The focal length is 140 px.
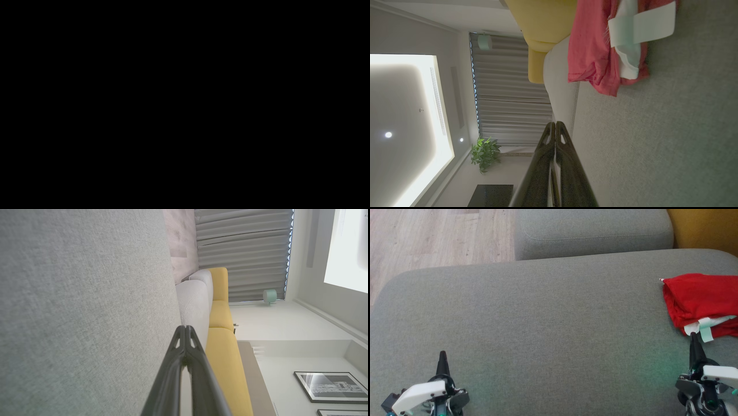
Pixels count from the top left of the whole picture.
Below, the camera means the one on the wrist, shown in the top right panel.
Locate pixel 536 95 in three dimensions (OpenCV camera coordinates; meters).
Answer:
(-0.470, -0.514, 3.761)

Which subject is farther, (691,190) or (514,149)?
(514,149)

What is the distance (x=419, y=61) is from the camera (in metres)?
2.201

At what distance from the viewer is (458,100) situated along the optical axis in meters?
3.390

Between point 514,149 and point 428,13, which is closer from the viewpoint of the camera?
point 428,13

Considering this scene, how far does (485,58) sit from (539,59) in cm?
157.8

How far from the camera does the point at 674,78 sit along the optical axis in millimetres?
117

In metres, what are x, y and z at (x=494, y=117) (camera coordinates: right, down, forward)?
(-1.637, 0.060, 3.862)

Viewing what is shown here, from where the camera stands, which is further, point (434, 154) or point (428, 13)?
point (434, 154)

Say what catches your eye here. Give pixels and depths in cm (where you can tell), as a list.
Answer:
- potted plant (485, 153): 323.1 cm
- white band (629, 63)
- strip (646, 25): 12.0 cm

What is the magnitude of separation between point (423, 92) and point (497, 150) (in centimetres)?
185.6

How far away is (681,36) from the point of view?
11.2cm

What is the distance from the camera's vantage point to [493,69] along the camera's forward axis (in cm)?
346.0

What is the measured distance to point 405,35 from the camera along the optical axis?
1880 mm

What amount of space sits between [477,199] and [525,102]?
233.4 centimetres

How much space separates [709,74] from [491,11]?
2081 millimetres

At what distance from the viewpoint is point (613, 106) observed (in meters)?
0.200

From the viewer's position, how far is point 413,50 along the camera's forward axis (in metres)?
2.047
